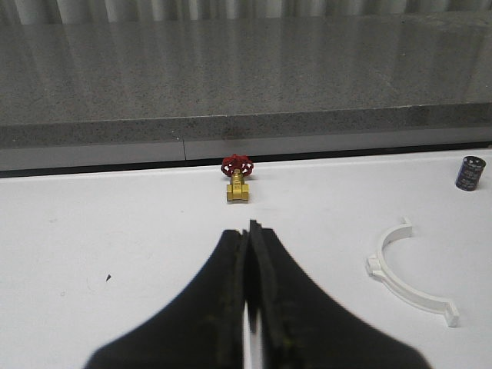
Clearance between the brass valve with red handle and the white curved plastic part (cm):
19
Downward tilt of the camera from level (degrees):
37
